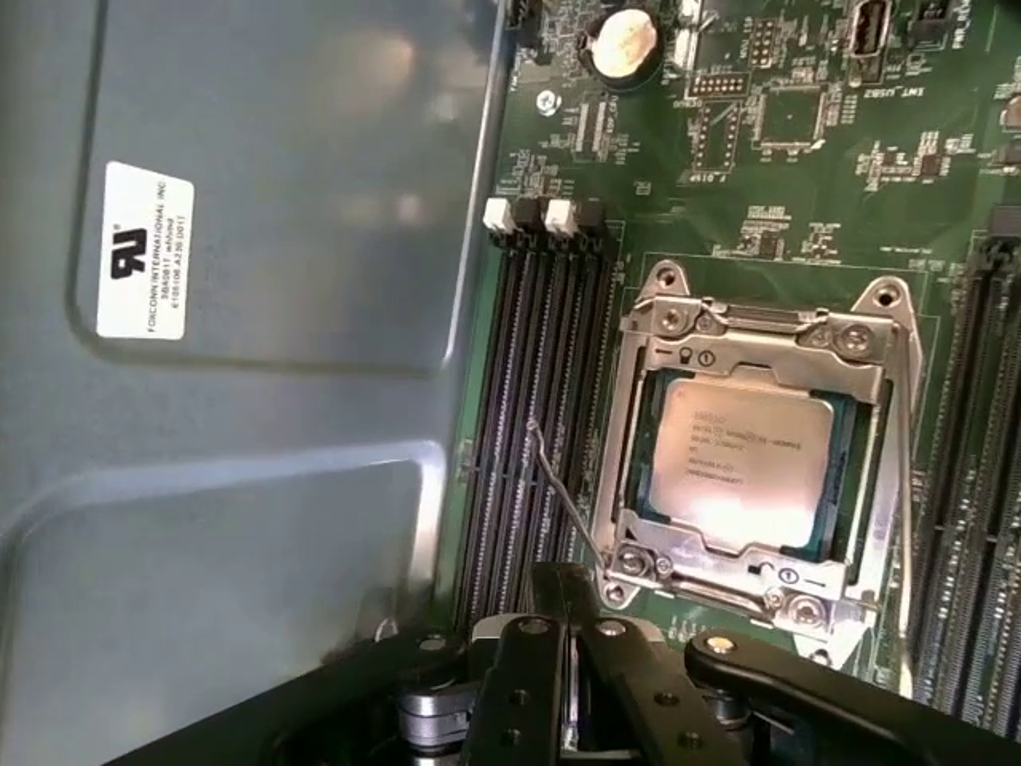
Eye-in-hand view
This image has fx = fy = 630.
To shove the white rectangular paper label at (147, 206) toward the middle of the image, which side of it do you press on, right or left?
left
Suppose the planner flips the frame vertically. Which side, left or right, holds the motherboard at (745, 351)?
right
